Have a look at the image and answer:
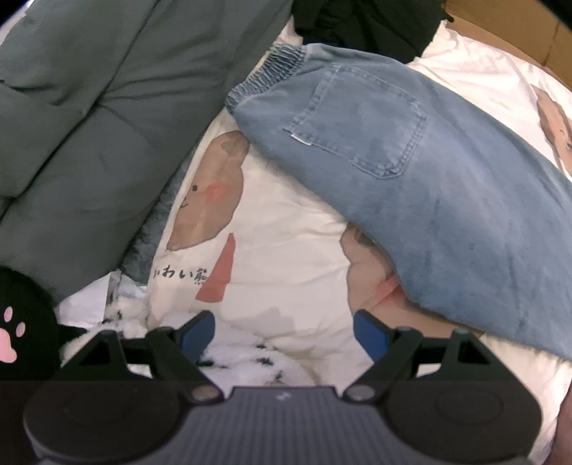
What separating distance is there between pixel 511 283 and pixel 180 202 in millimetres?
492

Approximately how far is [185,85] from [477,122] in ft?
1.442

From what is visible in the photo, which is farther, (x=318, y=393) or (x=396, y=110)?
(x=396, y=110)

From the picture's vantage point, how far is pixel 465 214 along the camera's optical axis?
0.270 m

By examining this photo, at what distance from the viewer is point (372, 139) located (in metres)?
0.307

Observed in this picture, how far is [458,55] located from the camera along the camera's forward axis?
12.74 inches

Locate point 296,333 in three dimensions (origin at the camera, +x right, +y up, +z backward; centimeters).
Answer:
(1.4, -10.5, -29.8)

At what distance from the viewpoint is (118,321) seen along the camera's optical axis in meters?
0.293

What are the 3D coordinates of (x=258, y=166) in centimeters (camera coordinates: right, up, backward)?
(-3.9, 11.0, -37.1)

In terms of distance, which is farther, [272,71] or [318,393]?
[272,71]

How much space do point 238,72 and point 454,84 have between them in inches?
15.15

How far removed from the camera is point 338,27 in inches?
13.43

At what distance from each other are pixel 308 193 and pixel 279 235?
6.6cm

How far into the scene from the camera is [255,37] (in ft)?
1.196

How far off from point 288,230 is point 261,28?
36.8 cm

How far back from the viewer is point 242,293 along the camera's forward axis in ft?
1.075

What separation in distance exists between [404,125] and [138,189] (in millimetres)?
384

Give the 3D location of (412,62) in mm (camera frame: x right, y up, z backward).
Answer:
(229, 324, -355)

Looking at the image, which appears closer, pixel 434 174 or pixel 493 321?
pixel 493 321

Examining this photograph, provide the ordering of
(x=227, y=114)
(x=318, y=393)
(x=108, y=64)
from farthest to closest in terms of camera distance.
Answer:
(x=227, y=114), (x=108, y=64), (x=318, y=393)

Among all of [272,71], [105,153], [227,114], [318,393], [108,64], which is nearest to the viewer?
[318,393]

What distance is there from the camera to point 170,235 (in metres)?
0.385

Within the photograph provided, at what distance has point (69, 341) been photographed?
0.279 meters
